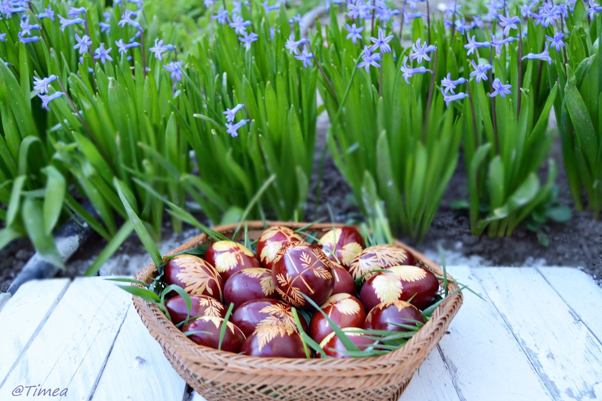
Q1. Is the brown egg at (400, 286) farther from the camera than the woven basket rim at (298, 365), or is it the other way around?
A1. The brown egg

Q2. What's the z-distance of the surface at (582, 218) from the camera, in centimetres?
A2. 66.9 centimetres

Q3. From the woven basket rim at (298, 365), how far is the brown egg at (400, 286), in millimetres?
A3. 113 millimetres

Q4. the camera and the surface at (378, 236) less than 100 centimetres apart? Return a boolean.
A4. True

